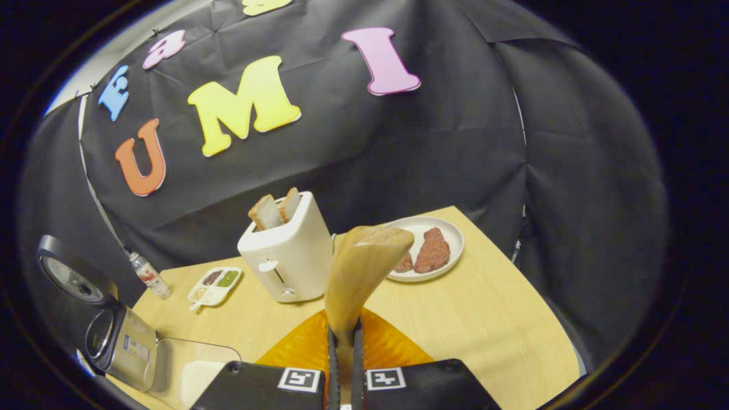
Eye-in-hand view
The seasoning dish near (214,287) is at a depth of 421 mm.
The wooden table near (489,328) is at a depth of 215 mm.
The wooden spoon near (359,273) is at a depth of 91 mm.
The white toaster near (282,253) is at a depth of 309 mm.
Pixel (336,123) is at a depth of 581 mm.
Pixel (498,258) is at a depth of 337 mm.
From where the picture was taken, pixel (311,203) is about 431 mm away.
